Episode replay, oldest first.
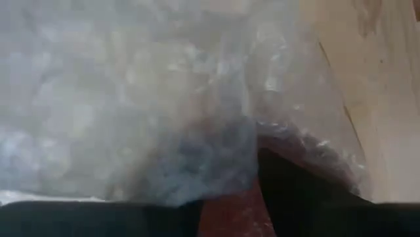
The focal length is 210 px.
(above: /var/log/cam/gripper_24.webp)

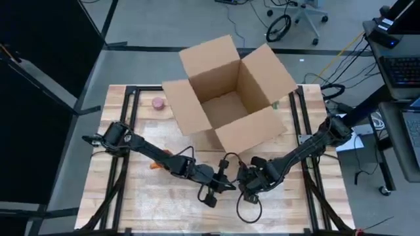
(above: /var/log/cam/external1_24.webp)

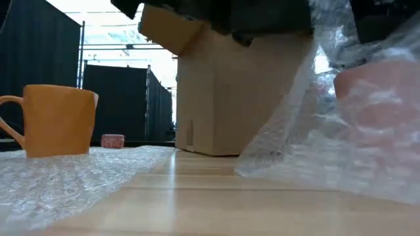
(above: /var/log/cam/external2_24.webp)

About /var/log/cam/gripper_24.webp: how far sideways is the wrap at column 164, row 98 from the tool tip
Left 4.6 cm
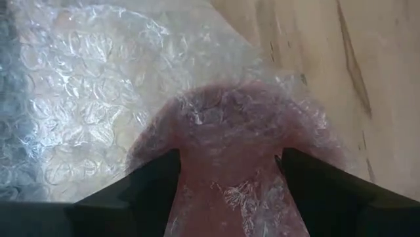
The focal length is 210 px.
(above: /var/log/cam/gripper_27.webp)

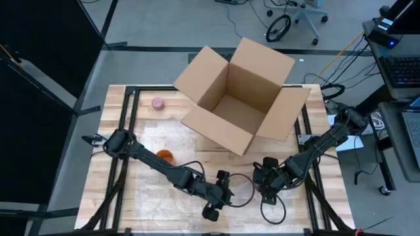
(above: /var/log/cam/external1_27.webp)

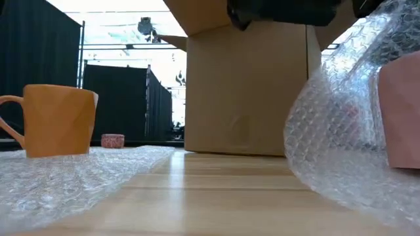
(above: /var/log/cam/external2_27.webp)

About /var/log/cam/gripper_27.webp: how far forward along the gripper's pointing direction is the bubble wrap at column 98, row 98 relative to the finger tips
7.4 cm
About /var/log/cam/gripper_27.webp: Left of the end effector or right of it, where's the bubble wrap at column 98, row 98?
Left
